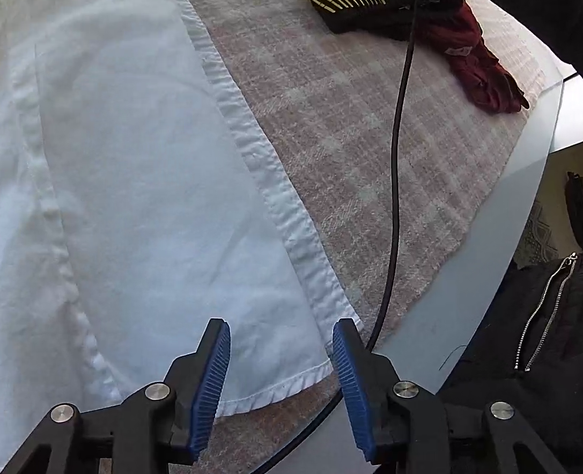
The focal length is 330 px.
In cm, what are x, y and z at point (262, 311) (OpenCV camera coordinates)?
(-1.3, 3.4, 14.6)

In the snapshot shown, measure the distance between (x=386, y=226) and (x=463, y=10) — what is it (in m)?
0.302

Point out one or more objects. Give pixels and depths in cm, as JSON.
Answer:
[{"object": "checked blanket", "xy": [340, 135], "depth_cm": 20.4}]

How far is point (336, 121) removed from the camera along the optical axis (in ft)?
0.675

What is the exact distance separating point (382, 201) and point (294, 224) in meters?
0.071

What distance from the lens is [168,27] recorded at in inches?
6.27

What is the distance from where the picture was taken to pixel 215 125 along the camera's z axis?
0.160m

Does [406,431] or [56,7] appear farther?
[56,7]

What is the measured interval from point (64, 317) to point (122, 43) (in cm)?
14.6

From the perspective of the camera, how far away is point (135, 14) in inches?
5.91

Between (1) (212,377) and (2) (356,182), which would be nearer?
(1) (212,377)

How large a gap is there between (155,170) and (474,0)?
74.3cm

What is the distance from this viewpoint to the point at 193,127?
0.154 meters

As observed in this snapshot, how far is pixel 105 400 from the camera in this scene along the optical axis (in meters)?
0.108

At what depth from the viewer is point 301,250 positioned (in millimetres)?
166

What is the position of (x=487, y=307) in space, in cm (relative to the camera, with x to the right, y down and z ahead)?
(15.9, 5.7, 22.8)

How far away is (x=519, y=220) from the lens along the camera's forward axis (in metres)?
0.282

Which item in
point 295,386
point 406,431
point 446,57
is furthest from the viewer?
point 446,57
